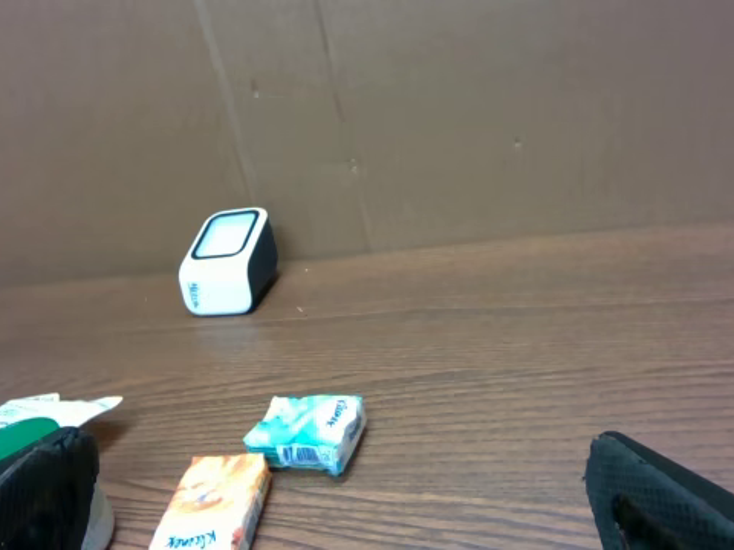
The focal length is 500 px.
Distance of the spot at (257, 170) from the lens in cm? Reply in plain English. From the lens, the spot at (257, 170) is about 63.9 cm away.
Checking: how far is the spot at (269, 289) from my camera right now in cm? Reply in plain English. Along the camera's viewing axis, the spot at (269, 289) is 61.0 cm out.
How far off is the spot at (329, 443) from whoever took this picture in cm? Reply in plain English. Along the camera's viewing axis, the spot at (329, 443) is 31.5 cm out.
distance camera the spot at (467, 512)
Use cm. Reply in plain English. The depth at the spot at (467, 512) is 28.6 cm.
Is the spot at (581, 439) nearer to the point the photo was taken from than the spot at (659, 272)? Yes.
